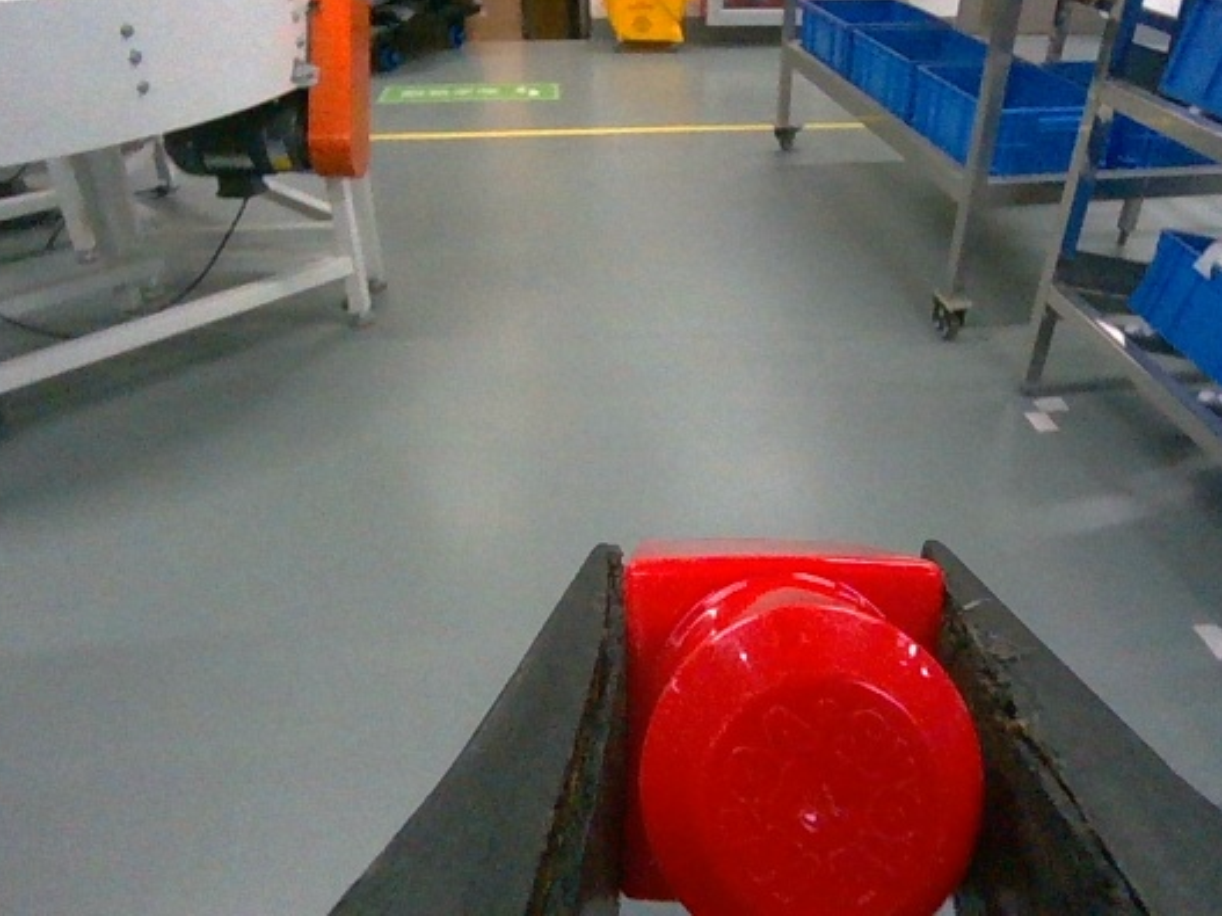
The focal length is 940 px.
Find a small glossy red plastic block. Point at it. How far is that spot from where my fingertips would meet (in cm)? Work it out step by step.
Where the fingertips would meet: pixel (763, 593), depth ≈ 10.1 cm
Small glossy red plastic block: pixel (803, 771), depth ≈ 7.1 cm
Ahead = object depth − fingertip depth = 7.1 − 10.1 = -3.0 cm
Right of the fingertips ≈ 0.0 cm
Down from the fingertips ≈ 0.7 cm
Distance = √(ahead² + right² + down²) = √((-3.0)² + 0.0² + 0.7²) = 3.1 cm
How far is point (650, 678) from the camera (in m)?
0.081
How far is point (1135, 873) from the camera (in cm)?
6.0
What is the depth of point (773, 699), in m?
0.070
